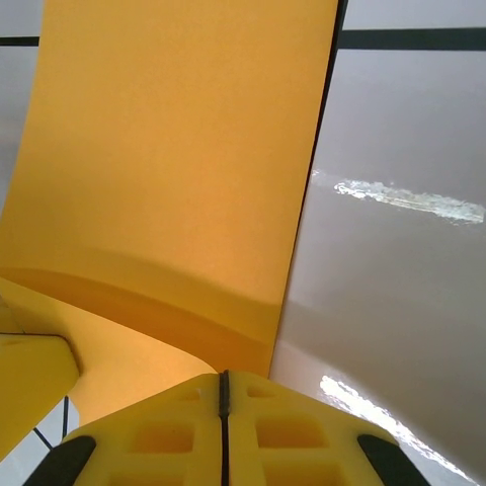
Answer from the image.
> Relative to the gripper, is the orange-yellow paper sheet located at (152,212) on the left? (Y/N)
Y
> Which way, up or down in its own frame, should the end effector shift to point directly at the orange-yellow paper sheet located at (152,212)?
Up
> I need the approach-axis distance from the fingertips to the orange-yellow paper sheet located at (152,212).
About 5.3 cm
